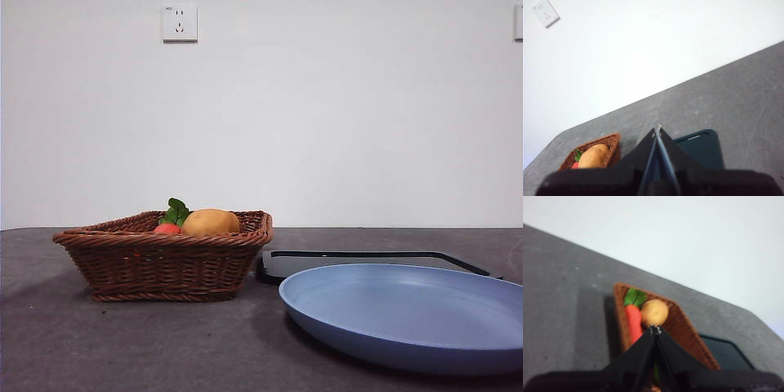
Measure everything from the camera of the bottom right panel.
Distance from the fingertips to the brown wicker basket at pixel [682, 326]: 36.1 centimeters.
